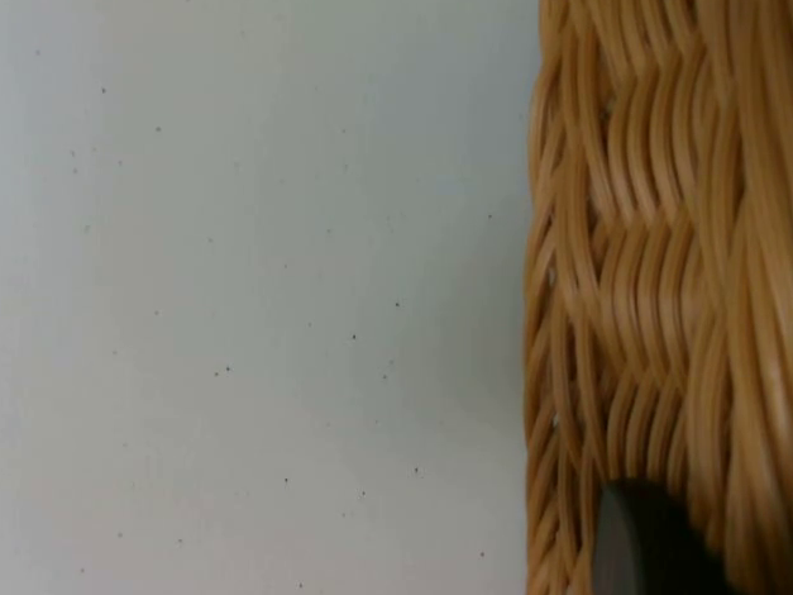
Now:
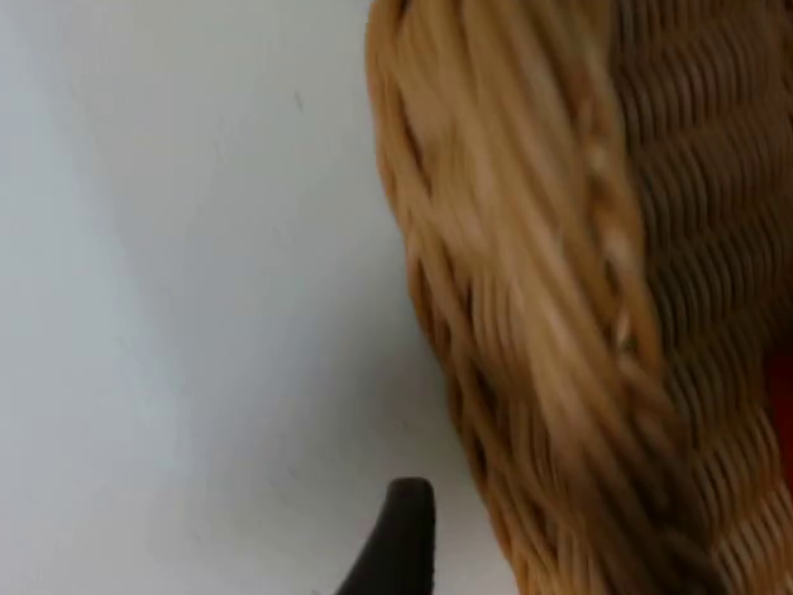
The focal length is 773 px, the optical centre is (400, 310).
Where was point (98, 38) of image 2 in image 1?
out of view
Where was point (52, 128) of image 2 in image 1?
out of view
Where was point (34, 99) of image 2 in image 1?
out of view
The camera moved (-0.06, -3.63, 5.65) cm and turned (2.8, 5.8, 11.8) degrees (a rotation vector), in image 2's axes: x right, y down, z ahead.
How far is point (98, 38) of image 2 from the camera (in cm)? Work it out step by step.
Match in image 1: out of view, so can't triangulate
Depth ≈ 12.6 cm
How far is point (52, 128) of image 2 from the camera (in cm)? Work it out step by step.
Match in image 1: out of view, so can't triangulate
Depth ≈ 12.3 cm
